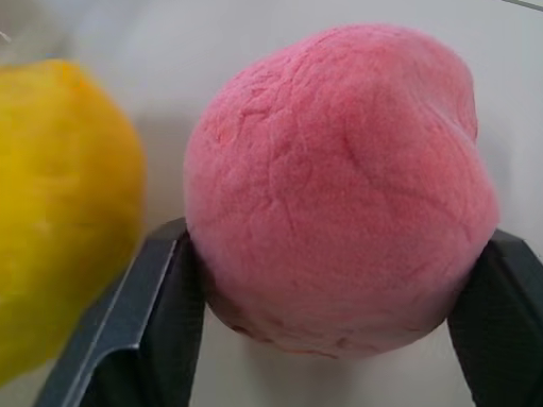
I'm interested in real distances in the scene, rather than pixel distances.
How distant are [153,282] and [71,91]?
0.052 m

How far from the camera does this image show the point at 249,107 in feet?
0.239

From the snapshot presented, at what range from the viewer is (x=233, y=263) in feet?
0.232

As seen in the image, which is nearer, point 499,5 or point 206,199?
point 206,199

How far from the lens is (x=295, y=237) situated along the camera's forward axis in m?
0.065

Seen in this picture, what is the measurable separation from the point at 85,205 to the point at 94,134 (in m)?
0.017

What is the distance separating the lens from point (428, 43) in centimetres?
7.8

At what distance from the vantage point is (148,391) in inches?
2.43

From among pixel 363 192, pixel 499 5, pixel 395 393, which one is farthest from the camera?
pixel 499 5

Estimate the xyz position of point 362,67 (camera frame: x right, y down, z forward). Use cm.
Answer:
(1.5, -2.2, 6.8)

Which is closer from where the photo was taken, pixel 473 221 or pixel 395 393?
pixel 473 221

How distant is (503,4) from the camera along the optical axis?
0.157 metres

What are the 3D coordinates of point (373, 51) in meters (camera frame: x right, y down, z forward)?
(0.017, -0.026, 0.070)

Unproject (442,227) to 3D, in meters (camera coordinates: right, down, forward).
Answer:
(0.027, 0.004, 0.065)

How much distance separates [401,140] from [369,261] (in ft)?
0.063

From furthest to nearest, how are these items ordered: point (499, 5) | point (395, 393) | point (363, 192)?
point (499, 5)
point (395, 393)
point (363, 192)

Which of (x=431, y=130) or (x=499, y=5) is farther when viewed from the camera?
(x=499, y=5)

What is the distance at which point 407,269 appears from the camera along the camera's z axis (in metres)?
0.065

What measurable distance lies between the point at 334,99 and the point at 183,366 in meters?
0.052

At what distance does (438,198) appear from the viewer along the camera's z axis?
64mm

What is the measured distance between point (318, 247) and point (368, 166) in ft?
0.048

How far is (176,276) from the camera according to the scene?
0.071m
